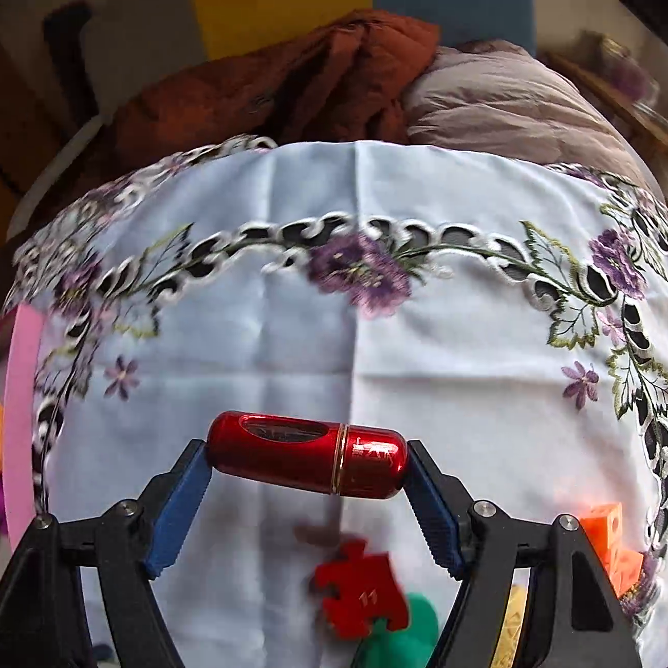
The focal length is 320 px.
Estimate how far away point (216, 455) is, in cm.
10.6
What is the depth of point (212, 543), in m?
0.13
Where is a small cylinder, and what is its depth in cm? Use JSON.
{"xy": [328, 458], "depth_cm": 10.0}
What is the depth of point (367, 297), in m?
0.16
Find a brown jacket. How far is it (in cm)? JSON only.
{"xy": [282, 103], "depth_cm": 34.9}
